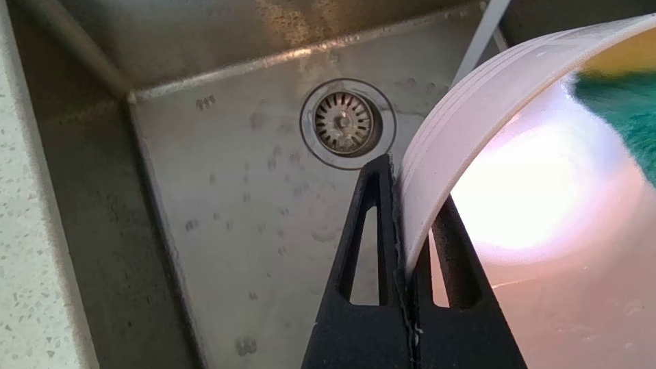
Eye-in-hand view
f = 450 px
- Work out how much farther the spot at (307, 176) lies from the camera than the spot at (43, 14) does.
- 15.7 cm
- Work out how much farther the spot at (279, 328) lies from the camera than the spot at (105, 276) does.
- 15.2 cm
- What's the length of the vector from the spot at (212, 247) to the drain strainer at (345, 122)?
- 21.3 cm
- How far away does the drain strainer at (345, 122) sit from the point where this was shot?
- 54.1 cm
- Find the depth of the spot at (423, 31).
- 57.2 cm
